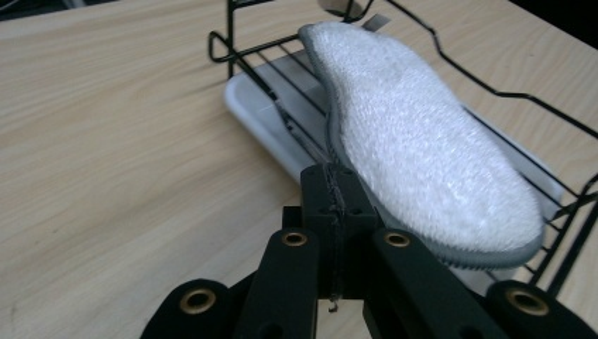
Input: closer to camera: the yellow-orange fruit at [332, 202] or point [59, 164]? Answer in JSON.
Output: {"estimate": null}
Input: Where in the image do you see a white sponge, and how far from the camera (in m)? Answer in JSON.
Output: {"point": [423, 153], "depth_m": 0.127}
